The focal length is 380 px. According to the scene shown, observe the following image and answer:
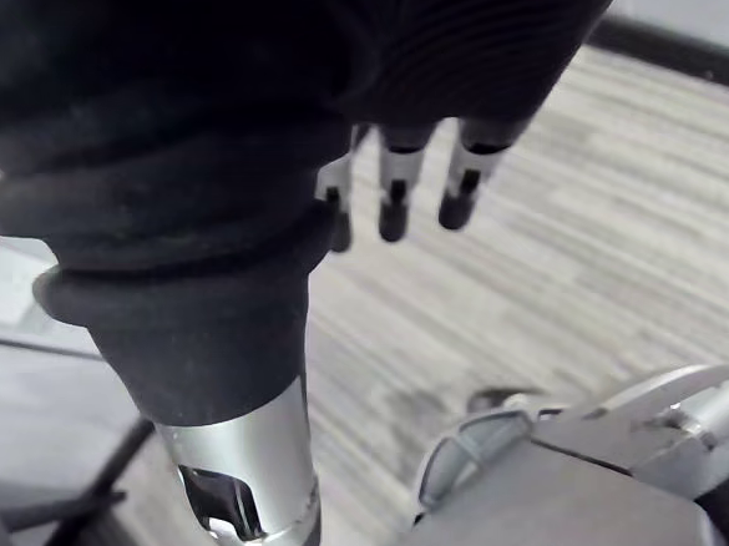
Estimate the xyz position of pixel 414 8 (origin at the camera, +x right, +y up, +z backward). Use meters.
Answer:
(0.007, 0.038, -0.056)

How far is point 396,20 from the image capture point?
0.06 m

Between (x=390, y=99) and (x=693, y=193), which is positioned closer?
(x=390, y=99)

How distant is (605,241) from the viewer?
2.125 feet

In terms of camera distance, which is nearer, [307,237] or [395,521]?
[307,237]

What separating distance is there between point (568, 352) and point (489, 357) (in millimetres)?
122

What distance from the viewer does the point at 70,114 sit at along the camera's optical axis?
0.149 ft

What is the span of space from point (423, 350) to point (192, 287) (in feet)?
2.10

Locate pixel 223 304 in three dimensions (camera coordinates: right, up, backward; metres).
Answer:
(-0.024, -0.005, -0.063)

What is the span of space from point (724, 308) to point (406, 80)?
0.73 m

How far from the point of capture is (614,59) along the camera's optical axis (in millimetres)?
650

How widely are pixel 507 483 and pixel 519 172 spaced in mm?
649

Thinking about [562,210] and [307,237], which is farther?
[562,210]

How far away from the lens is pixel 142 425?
69.5 centimetres

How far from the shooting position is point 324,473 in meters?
0.65

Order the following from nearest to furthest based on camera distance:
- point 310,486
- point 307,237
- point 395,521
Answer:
point 307,237, point 310,486, point 395,521

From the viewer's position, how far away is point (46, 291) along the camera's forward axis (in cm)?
6.3

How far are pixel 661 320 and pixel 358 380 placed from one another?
49.6 cm

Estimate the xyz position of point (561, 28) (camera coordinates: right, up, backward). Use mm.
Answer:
(34, 42, -67)

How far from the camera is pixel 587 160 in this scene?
2.313ft

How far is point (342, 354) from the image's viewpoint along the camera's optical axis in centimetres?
71.0

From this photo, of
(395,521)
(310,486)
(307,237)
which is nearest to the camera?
(307,237)

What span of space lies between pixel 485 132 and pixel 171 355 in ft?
0.33
